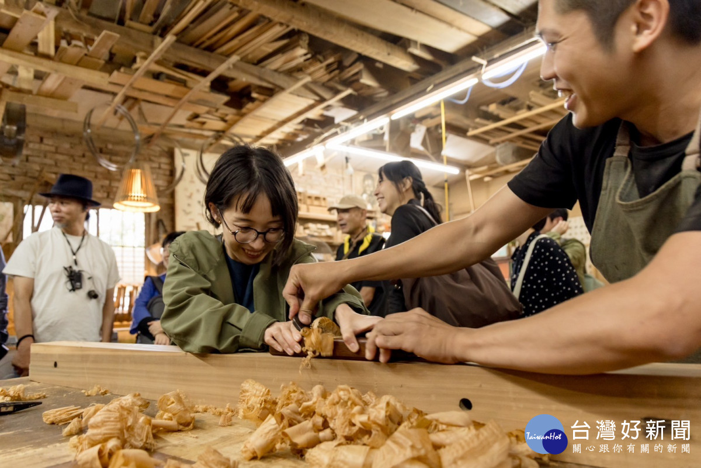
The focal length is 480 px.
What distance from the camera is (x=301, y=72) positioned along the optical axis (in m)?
5.11

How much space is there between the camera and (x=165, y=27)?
4.16 m

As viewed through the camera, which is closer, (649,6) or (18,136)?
(649,6)

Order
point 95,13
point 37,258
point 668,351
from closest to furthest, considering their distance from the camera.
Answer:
point 668,351, point 37,258, point 95,13

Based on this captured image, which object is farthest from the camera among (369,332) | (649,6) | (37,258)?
(37,258)

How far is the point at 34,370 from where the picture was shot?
1738mm

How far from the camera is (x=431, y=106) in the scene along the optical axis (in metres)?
6.06

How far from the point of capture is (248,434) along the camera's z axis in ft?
3.28

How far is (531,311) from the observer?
256 cm

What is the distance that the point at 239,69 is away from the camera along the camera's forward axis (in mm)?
4824

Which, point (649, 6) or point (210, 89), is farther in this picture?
point (210, 89)

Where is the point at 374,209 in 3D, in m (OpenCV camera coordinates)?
(0.48, -0.48, 9.49)

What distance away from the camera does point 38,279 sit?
3.26 m

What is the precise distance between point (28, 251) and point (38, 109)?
360 centimetres

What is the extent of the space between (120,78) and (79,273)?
2028 mm

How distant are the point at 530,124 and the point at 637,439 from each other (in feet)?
20.6

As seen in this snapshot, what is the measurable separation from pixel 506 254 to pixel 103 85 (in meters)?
5.71

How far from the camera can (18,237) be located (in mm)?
5926

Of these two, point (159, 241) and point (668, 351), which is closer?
point (668, 351)

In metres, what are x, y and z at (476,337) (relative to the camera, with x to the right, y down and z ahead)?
(0.24, 0.20, 0.90)

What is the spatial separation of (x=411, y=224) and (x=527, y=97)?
3.64 metres

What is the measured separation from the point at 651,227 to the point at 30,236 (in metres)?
3.70

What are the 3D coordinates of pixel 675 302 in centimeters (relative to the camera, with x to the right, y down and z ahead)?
(45, 9, 65)
